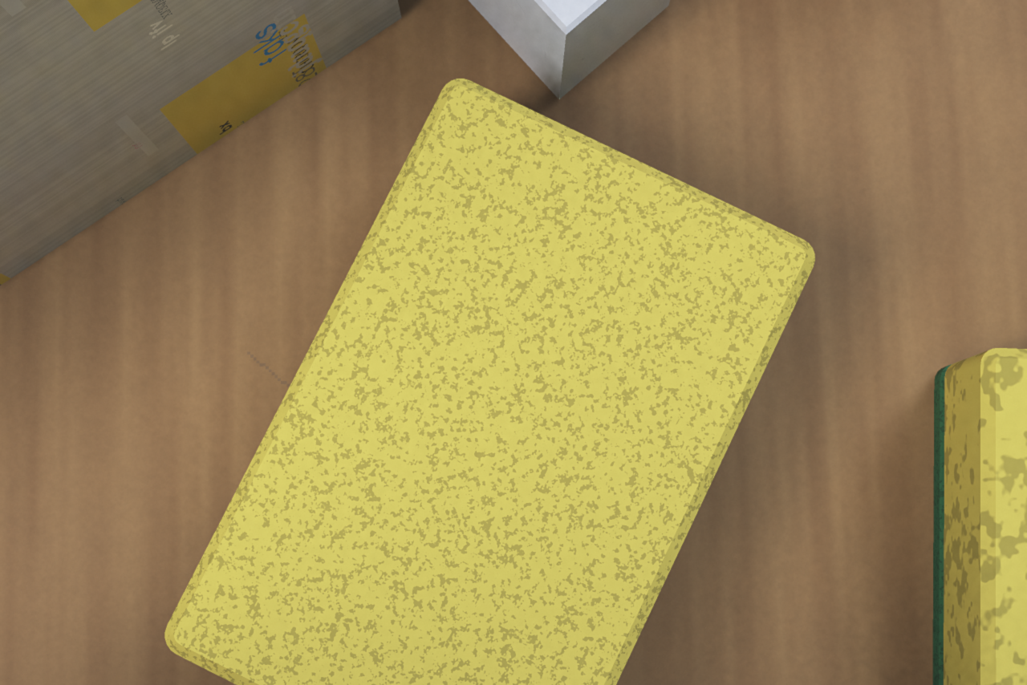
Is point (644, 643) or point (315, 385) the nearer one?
point (315, 385)

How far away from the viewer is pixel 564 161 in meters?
0.25

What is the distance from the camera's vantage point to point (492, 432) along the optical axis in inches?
9.50

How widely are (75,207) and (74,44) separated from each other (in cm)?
6.2

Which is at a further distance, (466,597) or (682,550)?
(682,550)

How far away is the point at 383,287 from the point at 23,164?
6.4cm

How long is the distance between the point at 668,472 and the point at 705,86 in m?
0.09

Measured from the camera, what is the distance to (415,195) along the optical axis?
0.809 ft

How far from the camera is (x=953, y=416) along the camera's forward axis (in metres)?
0.27

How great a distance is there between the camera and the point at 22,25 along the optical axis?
0.20 metres

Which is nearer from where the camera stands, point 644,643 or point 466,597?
point 466,597

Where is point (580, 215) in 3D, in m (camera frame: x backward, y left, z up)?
(-0.246, -0.011, 0.022)

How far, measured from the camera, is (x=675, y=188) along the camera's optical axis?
24.7 centimetres

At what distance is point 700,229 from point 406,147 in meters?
0.07

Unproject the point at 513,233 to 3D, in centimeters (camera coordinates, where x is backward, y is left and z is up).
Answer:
(-24.6, 0.0, 1.9)

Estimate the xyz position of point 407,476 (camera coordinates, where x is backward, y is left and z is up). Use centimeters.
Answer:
(-24.0, 1.8, -2.2)

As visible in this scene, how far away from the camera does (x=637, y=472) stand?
24.1cm

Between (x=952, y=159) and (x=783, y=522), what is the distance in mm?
80

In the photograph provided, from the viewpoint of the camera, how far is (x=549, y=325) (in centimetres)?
24.4

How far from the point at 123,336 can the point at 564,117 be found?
0.319ft

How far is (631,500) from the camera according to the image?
0.24 meters
